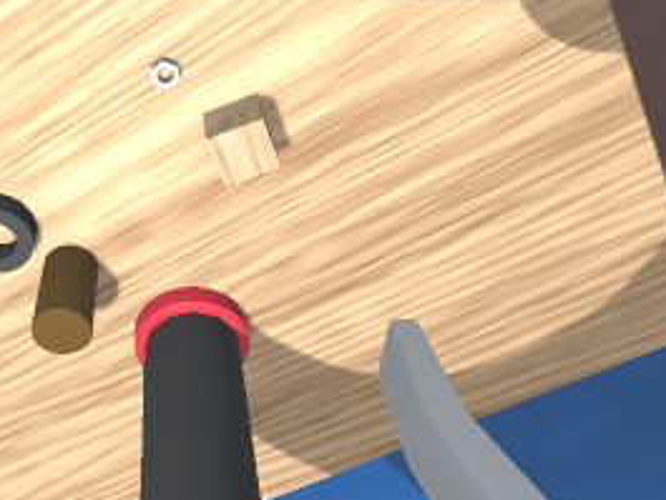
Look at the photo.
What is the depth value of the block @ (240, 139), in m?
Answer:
0.455 metres
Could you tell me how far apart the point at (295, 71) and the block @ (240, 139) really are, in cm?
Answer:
5.9 centimetres
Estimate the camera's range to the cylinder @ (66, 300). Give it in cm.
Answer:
46.9 centimetres
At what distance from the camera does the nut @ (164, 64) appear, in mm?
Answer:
444 millimetres
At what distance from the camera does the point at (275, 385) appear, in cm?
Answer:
64.1 centimetres
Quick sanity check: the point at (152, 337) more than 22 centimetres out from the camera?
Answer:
yes
